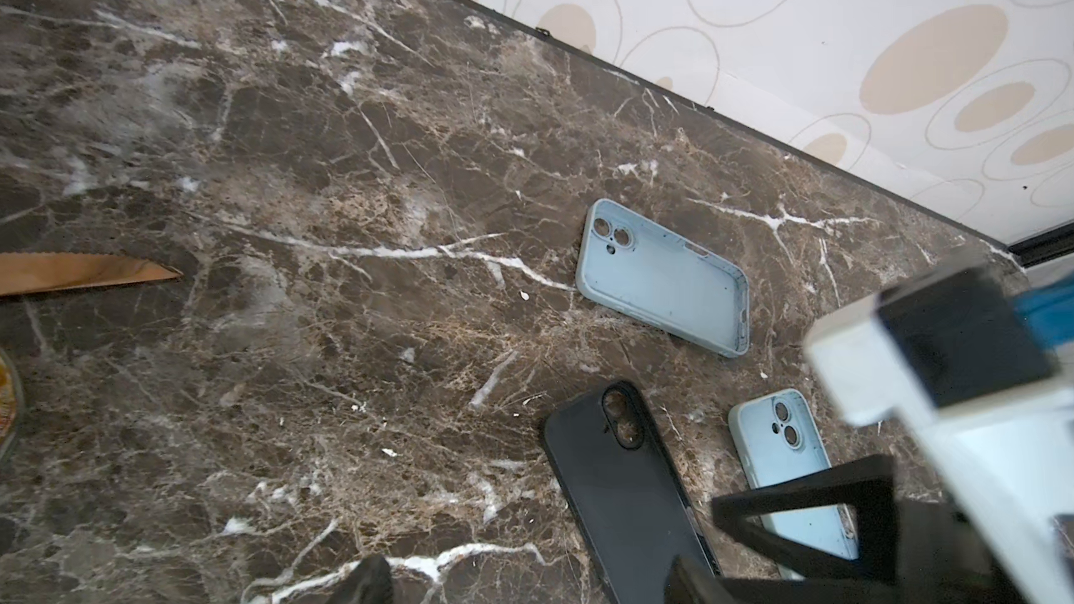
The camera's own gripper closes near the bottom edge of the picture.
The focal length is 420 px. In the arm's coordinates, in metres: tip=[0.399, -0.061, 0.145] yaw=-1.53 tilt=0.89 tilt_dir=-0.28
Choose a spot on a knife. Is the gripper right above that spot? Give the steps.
Knife: pixel (49, 274)
Going straight down, the gripper lands at: (425, 545)
Offset right in the picture ≈ -0.172 m
Offset up in the picture ≈ 0.107 m
Picture right, in the arm's axes = (cos(yaw), sin(yaw)) = (cos(-1.53), sin(-1.53)) = (0.041, -0.999)
Picture up, in the arm's axes = (-sin(yaw), cos(yaw)) = (0.999, 0.041)
Move = offset right × picture right + offset up × picture up = -0.172 × (0.041, -0.999) + 0.107 × (0.999, 0.041) = (0.100, 0.176) m
New position = tip + move = (0.399, -0.061) + (0.100, 0.176) = (0.499, 0.115) m
Length of the move = √(0.100² + 0.176²) = 0.202 m
Lined up (within 0.02 m)? 0.202 ≥ 0.02, so no
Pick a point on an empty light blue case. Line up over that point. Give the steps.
Empty light blue case: pixel (662, 277)
Going straight down, the gripper lands at: (425, 545)
Offset right in the picture ≈ 0.163 m
Offset up in the picture ≈ 0.169 m
Picture right, in the arm's axes = (cos(yaw), sin(yaw)) = (cos(-1.53), sin(-1.53)) = (0.041, -0.999)
Picture up, in the arm's axes = (-sin(yaw), cos(yaw)) = (0.999, 0.041)
Move = offset right × picture right + offset up × picture up = 0.163 × (0.041, -0.999) + 0.169 × (0.999, 0.041) = (0.176, -0.156) m
New position = tip + move = (0.399, -0.061) + (0.176, -0.156) = (0.575, -0.217) m
Length of the move = √(0.176² + (-0.156)²) = 0.235 m
Lined up before the move (within 0.02 m)? 0.235 ≥ 0.02, so no
